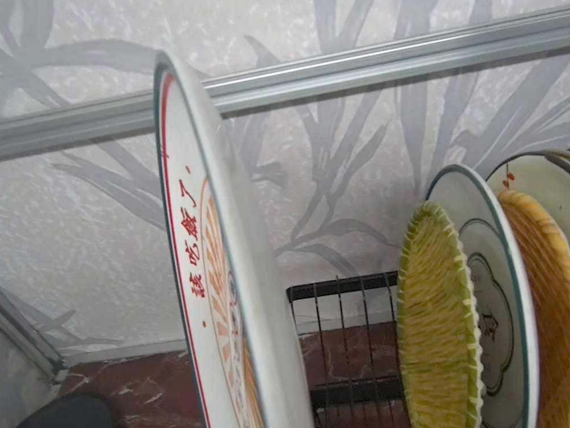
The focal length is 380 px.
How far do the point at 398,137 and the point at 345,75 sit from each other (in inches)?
4.67

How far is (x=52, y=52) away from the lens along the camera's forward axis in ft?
1.518

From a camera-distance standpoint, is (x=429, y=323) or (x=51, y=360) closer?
(x=429, y=323)

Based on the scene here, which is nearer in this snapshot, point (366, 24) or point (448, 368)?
point (448, 368)

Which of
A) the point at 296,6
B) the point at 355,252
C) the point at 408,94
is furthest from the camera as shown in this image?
the point at 355,252

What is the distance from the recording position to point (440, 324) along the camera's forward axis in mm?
275

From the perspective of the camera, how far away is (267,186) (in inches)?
21.44

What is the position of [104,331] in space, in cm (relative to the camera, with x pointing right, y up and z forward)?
(-33.1, -20.5, 71.8)

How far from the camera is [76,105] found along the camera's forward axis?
47.8cm

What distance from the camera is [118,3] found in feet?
1.426

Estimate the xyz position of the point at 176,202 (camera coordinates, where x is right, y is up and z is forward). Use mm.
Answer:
(-50, 4, 185)

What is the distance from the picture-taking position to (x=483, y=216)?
0.218 m

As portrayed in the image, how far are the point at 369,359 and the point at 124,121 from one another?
452 mm

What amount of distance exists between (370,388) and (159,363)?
14.94 inches

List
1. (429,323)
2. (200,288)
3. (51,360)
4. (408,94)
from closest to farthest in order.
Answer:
(200,288), (429,323), (408,94), (51,360)

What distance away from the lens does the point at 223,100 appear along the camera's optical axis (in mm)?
445

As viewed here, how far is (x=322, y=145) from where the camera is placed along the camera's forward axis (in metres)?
0.510

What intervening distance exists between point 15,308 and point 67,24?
0.475 m

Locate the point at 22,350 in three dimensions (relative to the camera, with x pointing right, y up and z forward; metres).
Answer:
(-0.469, -0.231, 0.705)

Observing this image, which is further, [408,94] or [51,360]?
[51,360]

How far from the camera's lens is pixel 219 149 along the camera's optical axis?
0.079m

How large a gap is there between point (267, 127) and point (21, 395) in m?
0.631

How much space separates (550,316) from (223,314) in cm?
17.2
